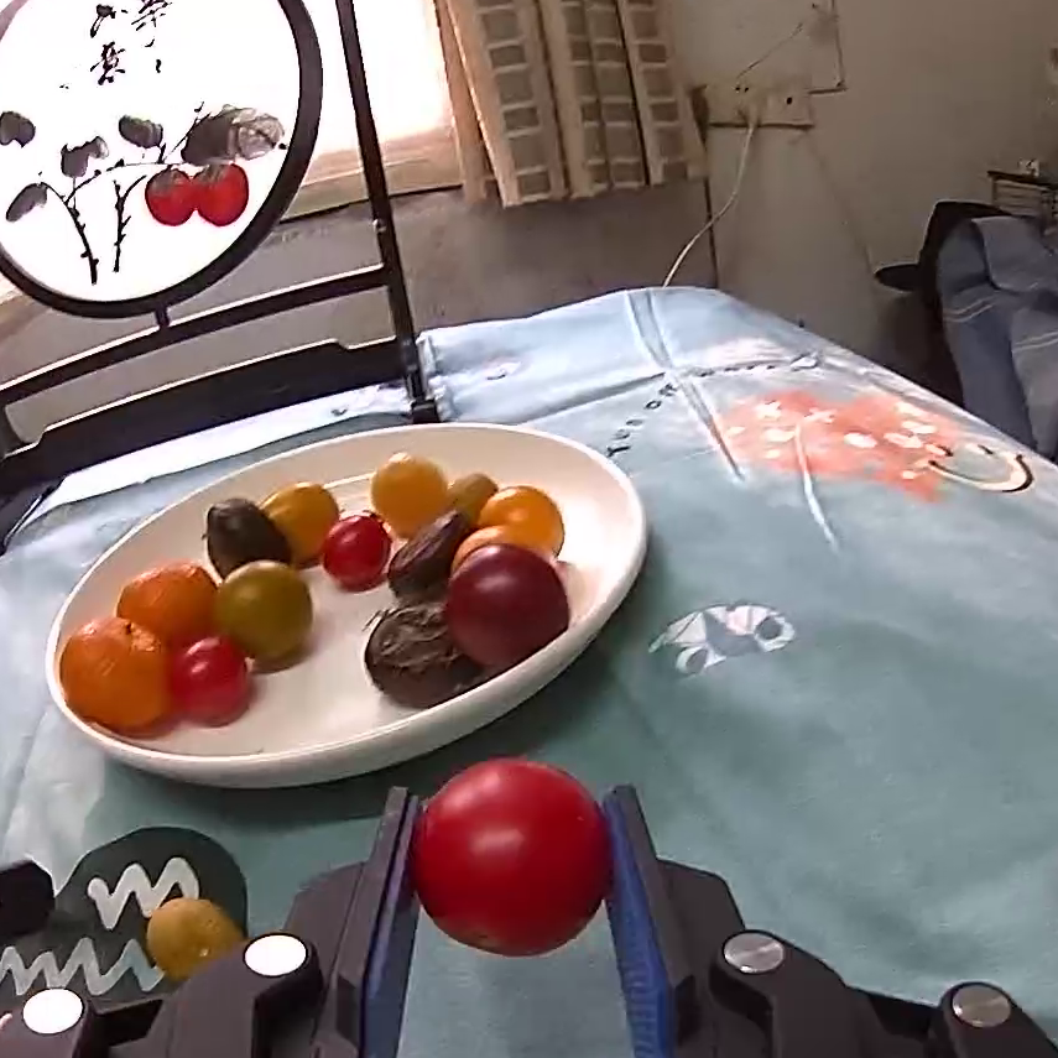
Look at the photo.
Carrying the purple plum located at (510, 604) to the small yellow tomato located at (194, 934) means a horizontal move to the left in the frame.
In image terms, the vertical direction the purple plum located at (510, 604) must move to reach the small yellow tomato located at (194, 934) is down.
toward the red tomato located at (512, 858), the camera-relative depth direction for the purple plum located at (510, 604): closer
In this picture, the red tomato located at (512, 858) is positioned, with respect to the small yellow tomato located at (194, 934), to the right.
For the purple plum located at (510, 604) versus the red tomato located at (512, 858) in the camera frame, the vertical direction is up.
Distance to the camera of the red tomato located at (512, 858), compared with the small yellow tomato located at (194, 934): closer.
